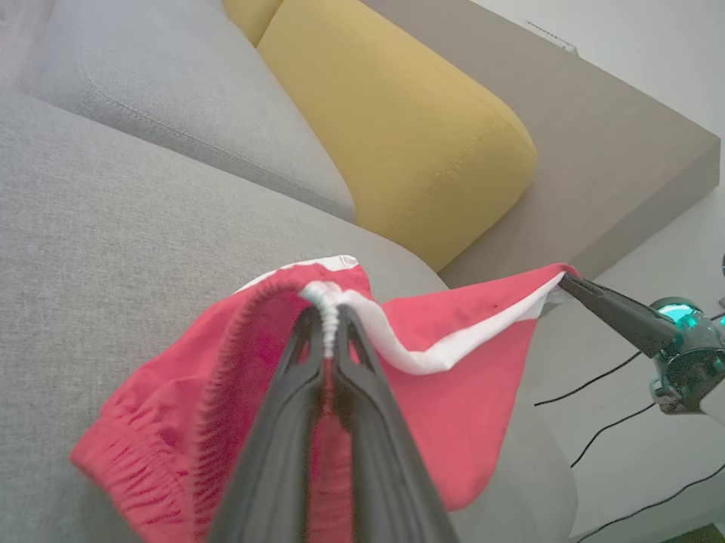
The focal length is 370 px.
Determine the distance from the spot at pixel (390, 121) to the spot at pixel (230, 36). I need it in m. Straight line: 0.587 meters.
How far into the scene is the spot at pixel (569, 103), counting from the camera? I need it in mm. Its depth is about 965 millimeters.
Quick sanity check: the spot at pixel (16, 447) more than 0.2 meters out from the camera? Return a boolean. False
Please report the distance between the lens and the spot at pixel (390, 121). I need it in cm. Somewhere near 88.6 centimeters.
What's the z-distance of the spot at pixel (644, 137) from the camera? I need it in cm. Depth: 84.6 centimeters.
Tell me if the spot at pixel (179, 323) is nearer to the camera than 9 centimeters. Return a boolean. False
